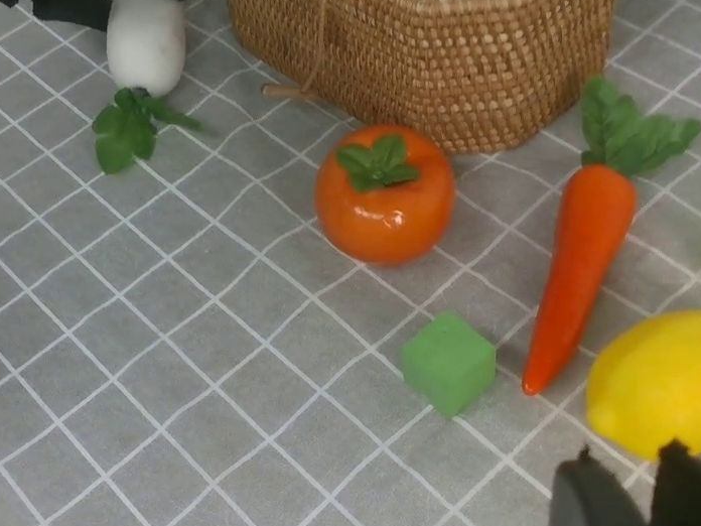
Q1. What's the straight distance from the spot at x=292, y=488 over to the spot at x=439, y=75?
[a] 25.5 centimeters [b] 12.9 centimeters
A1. [a]

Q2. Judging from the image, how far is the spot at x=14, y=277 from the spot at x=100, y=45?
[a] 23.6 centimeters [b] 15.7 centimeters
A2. [a]

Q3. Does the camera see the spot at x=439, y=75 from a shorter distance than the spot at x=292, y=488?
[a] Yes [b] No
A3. [b]

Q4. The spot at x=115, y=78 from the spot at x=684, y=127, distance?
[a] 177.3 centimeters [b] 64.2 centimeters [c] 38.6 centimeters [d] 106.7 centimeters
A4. [c]

